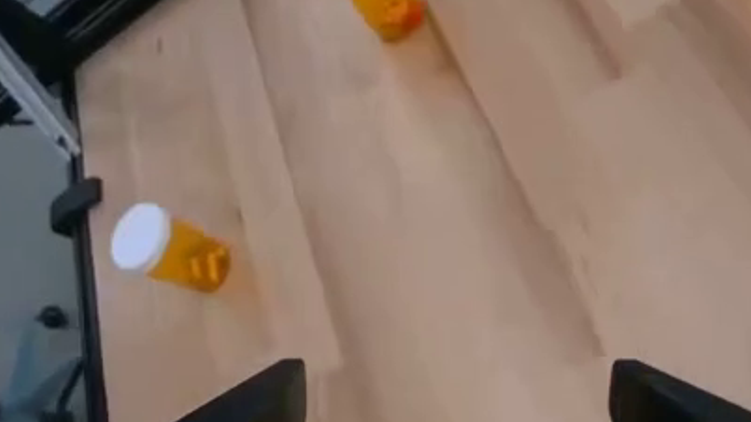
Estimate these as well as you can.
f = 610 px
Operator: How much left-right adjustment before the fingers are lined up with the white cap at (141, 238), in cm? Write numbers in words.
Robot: left eighteen centimetres
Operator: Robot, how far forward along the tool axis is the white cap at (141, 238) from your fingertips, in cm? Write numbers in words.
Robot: twenty-six centimetres
